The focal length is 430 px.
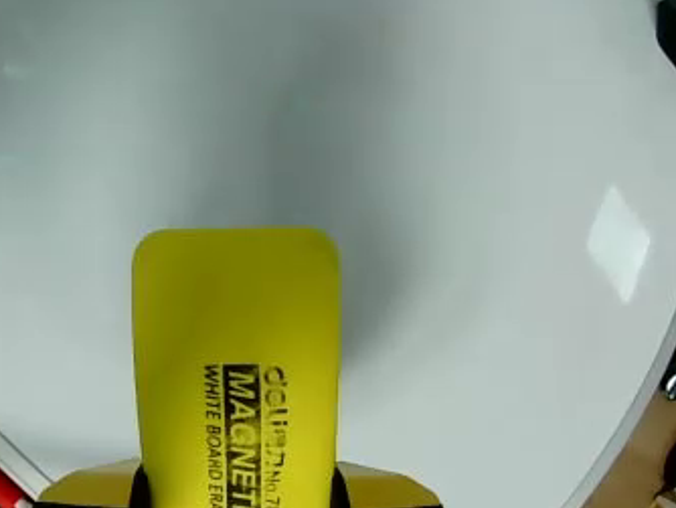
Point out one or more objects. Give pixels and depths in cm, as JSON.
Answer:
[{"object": "eraser", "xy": [233, 415], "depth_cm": 8.4}]

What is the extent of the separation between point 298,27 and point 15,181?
148 mm

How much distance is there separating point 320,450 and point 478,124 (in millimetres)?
163

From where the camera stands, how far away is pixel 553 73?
20.4 cm

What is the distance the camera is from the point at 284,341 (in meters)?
0.09

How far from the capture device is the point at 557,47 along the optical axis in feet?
0.68

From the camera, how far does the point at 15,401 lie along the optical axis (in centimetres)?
14.3

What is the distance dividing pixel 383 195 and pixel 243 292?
104 millimetres

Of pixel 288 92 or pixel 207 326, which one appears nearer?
pixel 207 326

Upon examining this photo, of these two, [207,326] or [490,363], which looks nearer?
[207,326]

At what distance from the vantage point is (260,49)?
173 mm

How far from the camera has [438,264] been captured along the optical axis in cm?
18.2

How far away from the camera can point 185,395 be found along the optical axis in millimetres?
82

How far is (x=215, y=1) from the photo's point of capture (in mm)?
171

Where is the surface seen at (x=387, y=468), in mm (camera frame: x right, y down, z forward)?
(26, 94, 173)

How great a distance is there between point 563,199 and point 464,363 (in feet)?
0.32

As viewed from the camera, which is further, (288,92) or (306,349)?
(288,92)

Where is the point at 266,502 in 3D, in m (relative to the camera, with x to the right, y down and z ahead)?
(-0.014, 0.056, 0.083)
